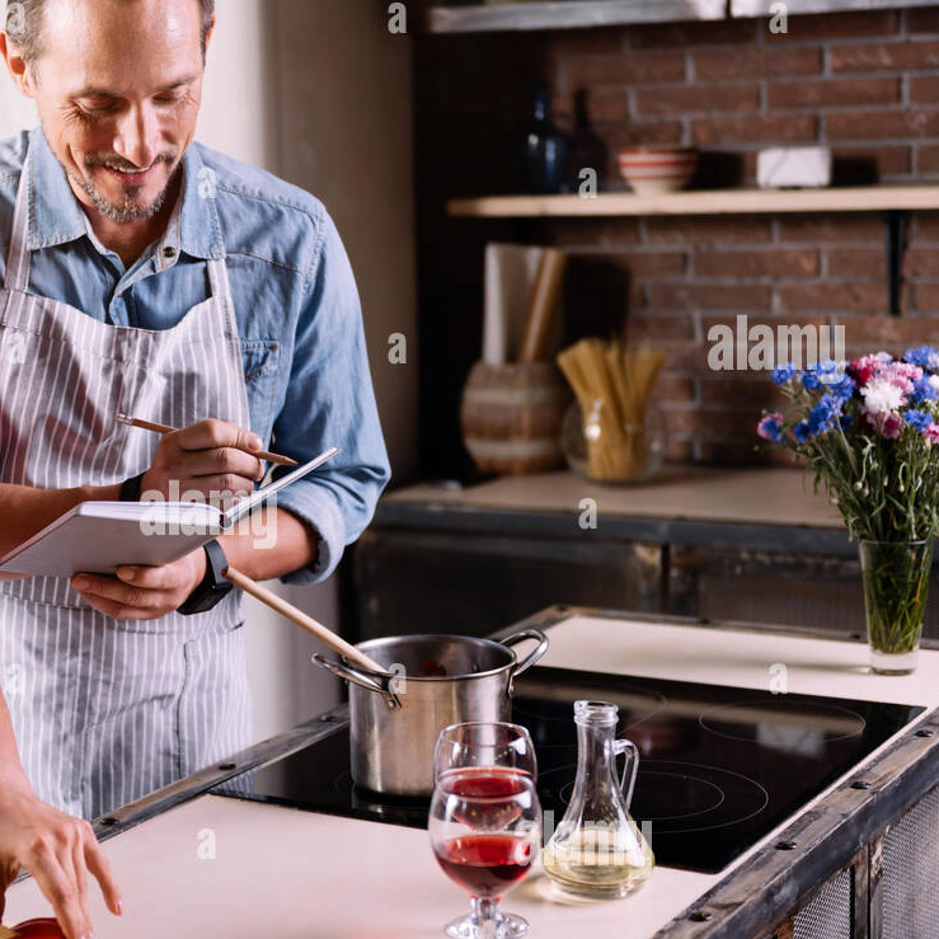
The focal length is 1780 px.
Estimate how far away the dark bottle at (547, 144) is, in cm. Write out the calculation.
Edge pixels: (543, 84), (542, 193)
Physical size ≈ 26.7 cm
Size in the image = sqrt((543 - 542)^2 + (193 - 84)^2) = 109 px
Depth = focal length * physical size / size in the image = 1780 * 26.7 / 109 = 436.0 cm
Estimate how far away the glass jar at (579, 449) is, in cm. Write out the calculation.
Edge pixels: (561, 442), (665, 442)
Physical size ≈ 24.5 cm
Size in the image = 665 - 561 = 104 px
Depth = focal length * physical size / size in the image = 1780 * 24.5 / 104 = 419.3 cm
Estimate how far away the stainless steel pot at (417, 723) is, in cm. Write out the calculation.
Edge pixels: (313, 655), (544, 654)
Physical size ≈ 26.0 cm
Size in the image = sqrt((544 - 313)^2 + (655 - 654)^2) = 231 px
Depth = focal length * physical size / size in the image = 1780 * 26.0 / 231 = 200.3 cm
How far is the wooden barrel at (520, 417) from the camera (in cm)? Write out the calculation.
Edge pixels: (514, 362), (514, 474)
Physical size ≈ 27.4 cm
Size in the image = 474 - 362 = 112 px
Depth = focal length * physical size / size in the image = 1780 * 27.4 / 112 = 435.5 cm
